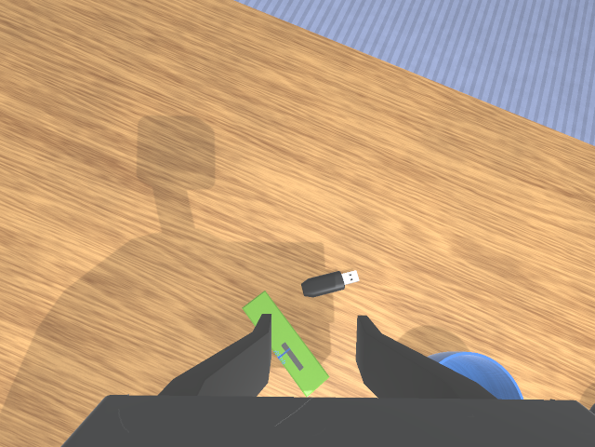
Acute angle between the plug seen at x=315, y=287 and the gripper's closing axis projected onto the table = 15 deg
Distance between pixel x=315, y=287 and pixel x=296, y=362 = 2.3 inches
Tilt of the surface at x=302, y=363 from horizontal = 0 deg
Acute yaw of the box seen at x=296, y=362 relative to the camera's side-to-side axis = 52 deg
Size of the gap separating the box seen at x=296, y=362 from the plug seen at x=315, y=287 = 0.9 inches
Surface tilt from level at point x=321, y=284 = 0 deg
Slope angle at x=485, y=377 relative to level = 84 deg
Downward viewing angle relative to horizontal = 71 deg
